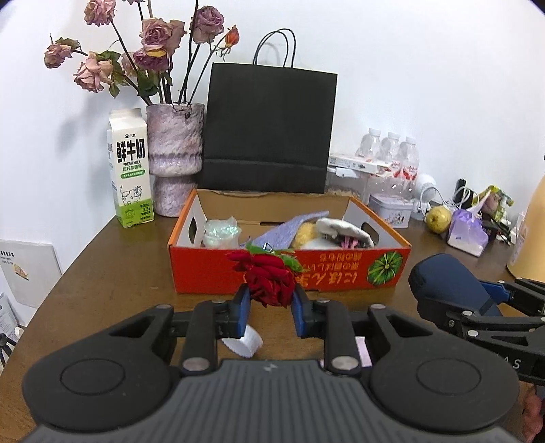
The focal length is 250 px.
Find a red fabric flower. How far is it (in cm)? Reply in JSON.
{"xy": [271, 283], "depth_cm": 13.5}
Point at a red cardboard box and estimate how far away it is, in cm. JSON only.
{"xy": [199, 270], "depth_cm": 28.7}
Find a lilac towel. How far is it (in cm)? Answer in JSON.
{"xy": [281, 235], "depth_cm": 39.7}
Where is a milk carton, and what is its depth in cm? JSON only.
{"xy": [127, 128], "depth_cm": 38.9}
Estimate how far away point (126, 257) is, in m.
0.363
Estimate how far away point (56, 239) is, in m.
0.606
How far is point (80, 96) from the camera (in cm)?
45.8
